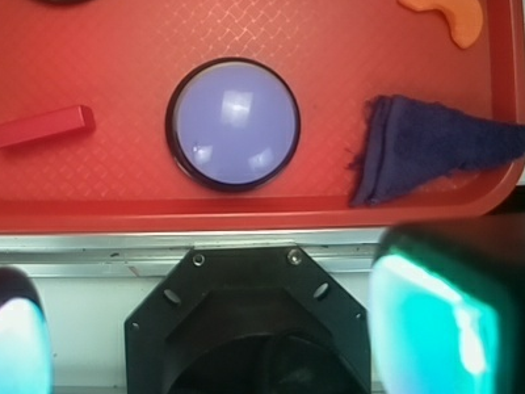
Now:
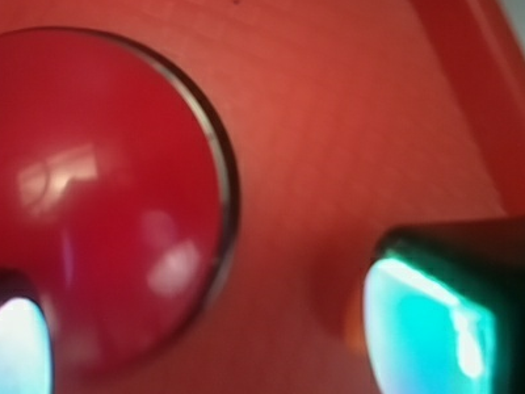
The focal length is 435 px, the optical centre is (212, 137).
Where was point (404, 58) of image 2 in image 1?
out of view
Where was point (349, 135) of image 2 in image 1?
out of view
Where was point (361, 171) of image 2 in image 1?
out of view
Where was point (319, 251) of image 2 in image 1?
out of view
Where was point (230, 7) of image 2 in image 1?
out of view
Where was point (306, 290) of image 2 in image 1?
out of view
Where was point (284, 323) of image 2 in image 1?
out of view
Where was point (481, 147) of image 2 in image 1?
out of view
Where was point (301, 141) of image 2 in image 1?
out of view
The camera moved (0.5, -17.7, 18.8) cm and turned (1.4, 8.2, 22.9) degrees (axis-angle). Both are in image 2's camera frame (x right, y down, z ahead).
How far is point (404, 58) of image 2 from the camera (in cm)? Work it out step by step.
Same point in image 1: out of view, so can't triangulate
Depth by eye ≈ 13.1 cm
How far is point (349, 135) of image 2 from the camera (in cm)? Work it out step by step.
Same point in image 1: out of view, so can't triangulate
Depth by eye ≈ 12.7 cm
